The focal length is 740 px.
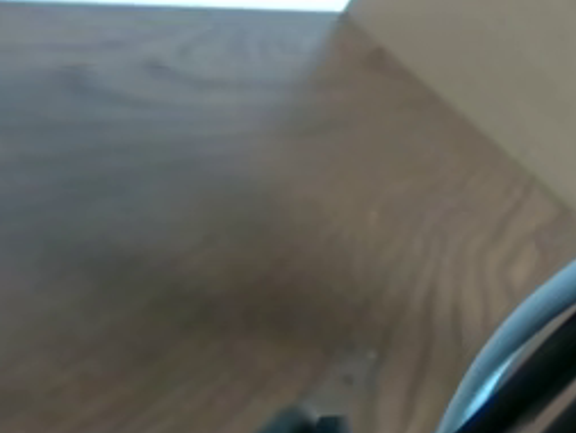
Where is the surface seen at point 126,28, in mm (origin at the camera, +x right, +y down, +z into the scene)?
(-110, -133, 557)

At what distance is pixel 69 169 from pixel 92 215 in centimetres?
3.4

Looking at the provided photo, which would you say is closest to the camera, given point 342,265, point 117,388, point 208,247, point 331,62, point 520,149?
point 117,388

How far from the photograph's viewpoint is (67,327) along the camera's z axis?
0.326 metres

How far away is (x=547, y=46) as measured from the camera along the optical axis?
0.752m

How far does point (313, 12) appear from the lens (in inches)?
32.31

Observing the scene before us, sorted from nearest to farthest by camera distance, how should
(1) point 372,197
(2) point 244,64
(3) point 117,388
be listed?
(3) point 117,388 → (1) point 372,197 → (2) point 244,64

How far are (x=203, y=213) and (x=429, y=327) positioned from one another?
5.98 inches

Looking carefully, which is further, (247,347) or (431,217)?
(431,217)

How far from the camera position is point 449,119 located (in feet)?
2.617

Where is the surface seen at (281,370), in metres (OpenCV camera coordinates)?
(-0.001, 0.073, 0.365)

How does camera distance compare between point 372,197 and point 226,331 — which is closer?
point 226,331

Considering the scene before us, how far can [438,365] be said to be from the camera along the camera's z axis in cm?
42.9

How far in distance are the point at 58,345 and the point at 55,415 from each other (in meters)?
0.033

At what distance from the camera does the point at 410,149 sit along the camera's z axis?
67.0 cm

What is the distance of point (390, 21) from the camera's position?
84.1 centimetres

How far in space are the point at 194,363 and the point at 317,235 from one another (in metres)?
0.155

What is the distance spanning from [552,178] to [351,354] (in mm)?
478

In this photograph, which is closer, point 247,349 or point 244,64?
point 247,349

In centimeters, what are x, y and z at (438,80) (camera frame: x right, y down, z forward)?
(17.1, -15.5, 82.8)

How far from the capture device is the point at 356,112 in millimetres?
666

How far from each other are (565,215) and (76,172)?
53.6cm

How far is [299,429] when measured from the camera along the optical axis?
0.087 meters
